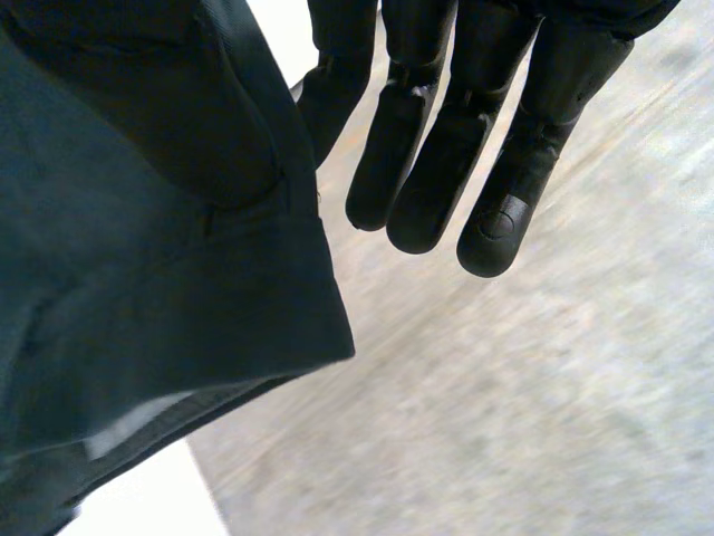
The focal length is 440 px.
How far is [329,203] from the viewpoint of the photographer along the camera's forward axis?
2.744ft

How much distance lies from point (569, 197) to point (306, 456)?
0.577 m

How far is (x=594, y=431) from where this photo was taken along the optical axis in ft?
1.867

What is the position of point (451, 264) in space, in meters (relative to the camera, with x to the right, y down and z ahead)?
(0.159, 0.000, 0.712)

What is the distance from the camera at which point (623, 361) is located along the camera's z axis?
58.0cm

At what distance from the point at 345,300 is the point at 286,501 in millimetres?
331

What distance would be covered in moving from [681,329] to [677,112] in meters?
0.322

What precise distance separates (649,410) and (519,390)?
157 millimetres

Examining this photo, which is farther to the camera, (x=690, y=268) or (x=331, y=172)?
(x=331, y=172)

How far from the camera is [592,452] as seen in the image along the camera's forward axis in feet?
1.842

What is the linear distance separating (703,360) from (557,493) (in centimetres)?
25.0

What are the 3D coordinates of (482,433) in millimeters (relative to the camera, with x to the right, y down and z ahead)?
(182, 239, 616)

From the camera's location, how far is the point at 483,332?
2.163 ft

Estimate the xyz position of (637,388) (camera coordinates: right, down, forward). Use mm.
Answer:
(370, 161, 566)

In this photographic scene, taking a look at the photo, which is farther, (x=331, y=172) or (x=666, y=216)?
(x=331, y=172)

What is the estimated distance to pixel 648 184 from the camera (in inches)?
24.85

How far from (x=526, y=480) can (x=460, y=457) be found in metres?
0.089

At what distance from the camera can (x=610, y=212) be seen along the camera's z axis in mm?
642

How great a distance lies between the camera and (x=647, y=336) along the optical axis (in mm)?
577

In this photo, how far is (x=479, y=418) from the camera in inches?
24.57
